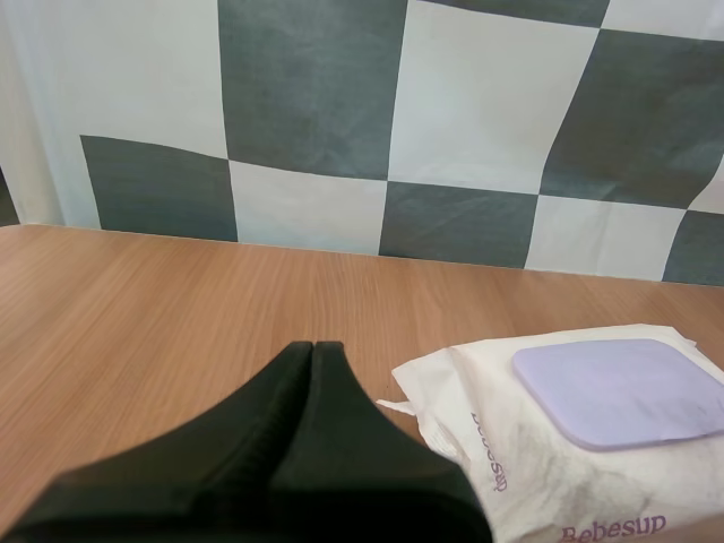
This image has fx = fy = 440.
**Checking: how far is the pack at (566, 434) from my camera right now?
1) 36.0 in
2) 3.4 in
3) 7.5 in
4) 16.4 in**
3)

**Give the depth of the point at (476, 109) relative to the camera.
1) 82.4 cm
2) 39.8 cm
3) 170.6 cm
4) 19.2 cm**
2)

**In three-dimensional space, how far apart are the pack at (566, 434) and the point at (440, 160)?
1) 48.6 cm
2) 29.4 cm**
2)

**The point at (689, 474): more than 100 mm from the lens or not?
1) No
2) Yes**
2)

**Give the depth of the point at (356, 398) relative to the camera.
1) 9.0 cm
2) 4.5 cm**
1)

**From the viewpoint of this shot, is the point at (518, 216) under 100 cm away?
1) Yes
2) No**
1)

